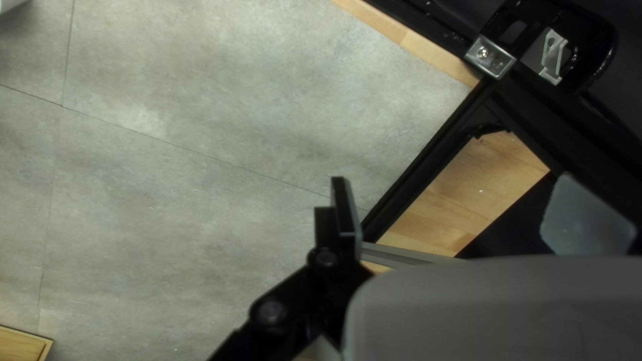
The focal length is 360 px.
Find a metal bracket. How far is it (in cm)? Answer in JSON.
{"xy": [490, 58], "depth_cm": 29.4}
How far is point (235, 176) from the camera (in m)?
0.356
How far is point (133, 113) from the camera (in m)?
0.304
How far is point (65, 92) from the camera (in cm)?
28.6
